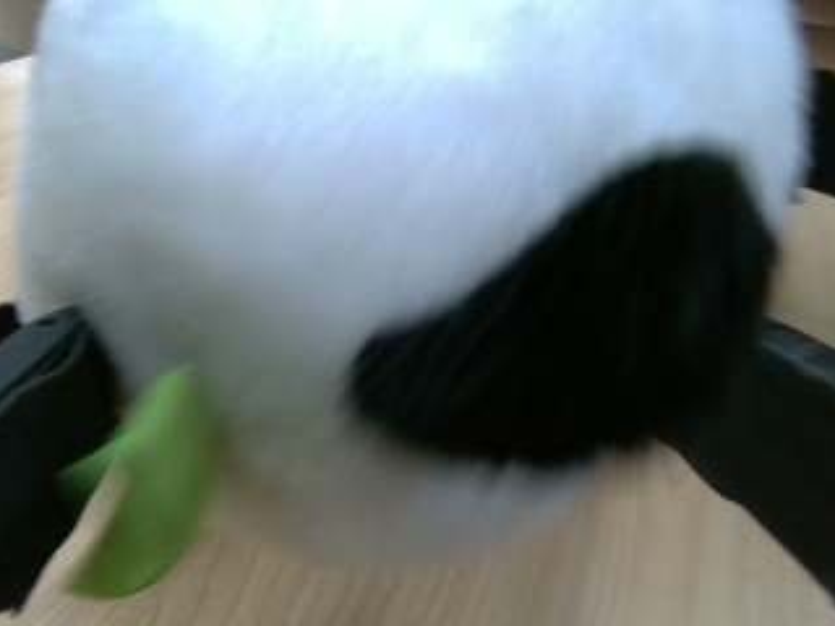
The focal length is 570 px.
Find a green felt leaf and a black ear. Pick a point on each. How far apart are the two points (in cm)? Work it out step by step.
Green felt leaf: at (160, 455), depth: about 7.2 cm
Black ear: at (585, 348), depth: about 6.7 cm
Difference in the image plane: about 5.4 cm
Depth difference = 7.2 - 6.7 = 0.5 cm
Straight-line distance = sqrt(difference in the image plane^2 + depth difference^2) = sqrt(5.4^2 + 0.5^2) = 5.4 cm
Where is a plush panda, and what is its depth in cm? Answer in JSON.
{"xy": [408, 209], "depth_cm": 6.4}
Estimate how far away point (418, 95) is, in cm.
6.4
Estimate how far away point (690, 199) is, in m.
0.067
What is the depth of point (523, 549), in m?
0.187
